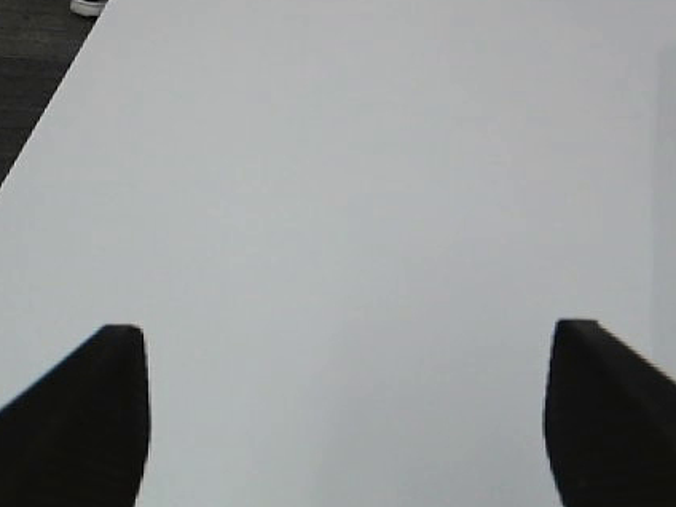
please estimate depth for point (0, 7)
The depth is 176.6 centimetres.
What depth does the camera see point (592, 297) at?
Looks like 43.3 centimetres.
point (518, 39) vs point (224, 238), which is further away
Point (518, 39) lies farther out.
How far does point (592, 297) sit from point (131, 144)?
Approximately 29.4 centimetres.
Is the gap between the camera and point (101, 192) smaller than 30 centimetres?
no
